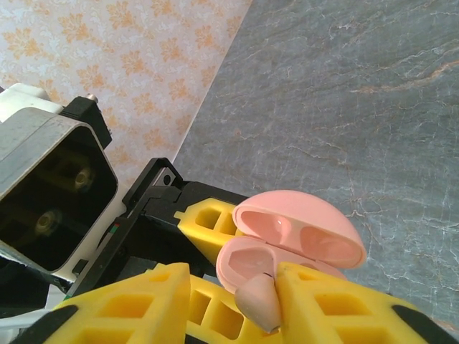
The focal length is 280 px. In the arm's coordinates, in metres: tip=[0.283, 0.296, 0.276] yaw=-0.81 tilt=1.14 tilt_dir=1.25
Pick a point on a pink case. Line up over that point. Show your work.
Pink case: pixel (287, 226)
Going straight down, the gripper lands at: (245, 276)
Offset right in the image ≈ 0.014 m
Offset up in the image ≈ 0.016 m
Image right, in the arm's axes = (cos(yaw), sin(yaw)) = (cos(-0.81), sin(-0.81)) = (0.689, -0.724)
Image up, in the arm's axes = (-sin(yaw), cos(yaw)) = (0.724, 0.689)
Move = offset right * image right + offset up * image up = 0.014 * (0.689, -0.724) + 0.016 * (0.724, 0.689) = (0.021, 0.001) m
Goal = tip + move = (0.283, 0.296) + (0.021, 0.001) = (0.304, 0.297) m
Length of the move = sqrt(0.021^2 + 0.001^2) = 0.021 m
Lined up already (within 0.02 m)? 0.021 >= 0.02, so no
